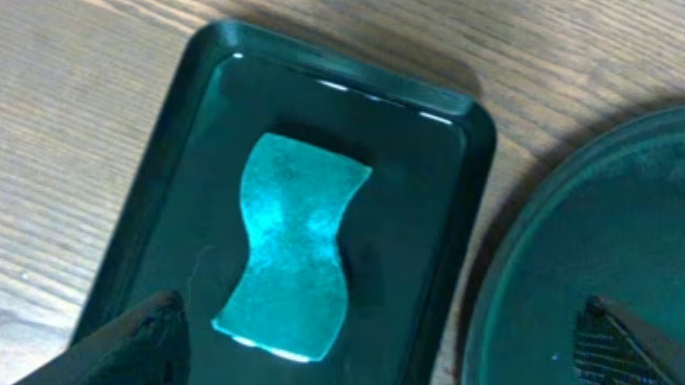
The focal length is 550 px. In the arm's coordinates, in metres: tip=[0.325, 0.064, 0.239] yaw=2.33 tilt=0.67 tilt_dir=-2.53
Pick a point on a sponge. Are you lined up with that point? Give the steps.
Sponge: at (287, 245)
Where the gripper would land if lowered vertically: (334, 265)
Gap right in the picture ≈ -0.027 m
Gap up in the picture ≈ 0.011 m
Picture right, in the arm's axes = (cos(yaw), sin(yaw)) = (cos(2.33), sin(2.33)) = (-0.688, 0.725)
Picture up, in the arm's axes = (-sin(yaw), cos(yaw)) = (-0.725, -0.688)
Move = gap right × picture right + gap up × picture up = -0.027 × (-0.688, 0.725) + 0.011 × (-0.725, -0.688) = (0.011, -0.027) m
Goal = tip + move = (0.325, 0.064) + (0.011, -0.027) = (0.336, 0.037) m
Distance to move = √(0.011² + (-0.027)²) = 0.029 m
Lined up (within 0.02 m)? 0.029 ≥ 0.02, so no
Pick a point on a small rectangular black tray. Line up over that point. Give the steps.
Small rectangular black tray: at (431, 154)
Where the gripper would land if lowered vertically: (334, 265)
Gap right in the picture ≈ 0.060 m
Gap up in the picture ≈ 0.068 m
Picture right, in the arm's axes = (cos(yaw), sin(yaw)) = (cos(2.33), sin(2.33)) = (-0.688, 0.725)
Picture up, in the arm's axes = (-sin(yaw), cos(yaw)) = (-0.725, -0.688)
Move = gap right × picture right + gap up × picture up = 0.060 × (-0.688, 0.725) + 0.068 × (-0.725, -0.688) = (-0.091, -0.003) m
Goal = tip + move = (0.325, 0.064) + (-0.091, -0.003) = (0.234, 0.061) m
Distance to move = √((-0.091)² + (-0.003)²) = 0.091 m
Lined up already (within 0.02 m)? 0.091 ≥ 0.02, so no
